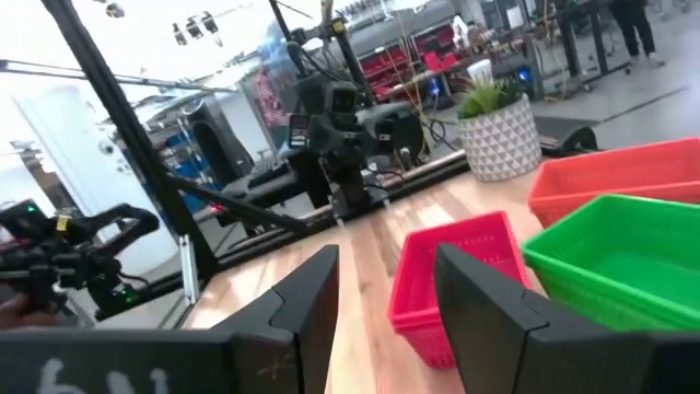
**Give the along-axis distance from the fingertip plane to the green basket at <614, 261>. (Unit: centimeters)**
20.9 cm

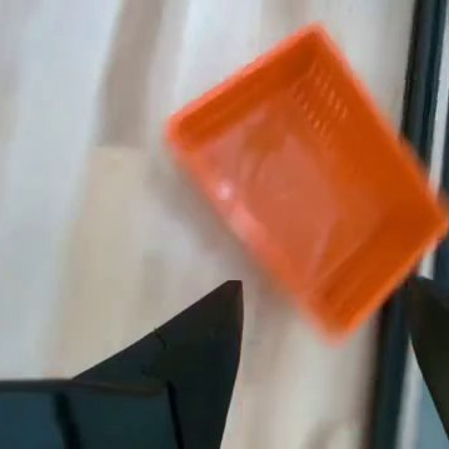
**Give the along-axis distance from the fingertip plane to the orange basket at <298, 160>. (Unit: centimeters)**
21.8 cm

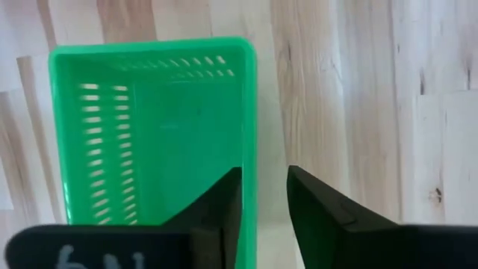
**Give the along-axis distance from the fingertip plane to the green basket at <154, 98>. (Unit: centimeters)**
9.0 cm

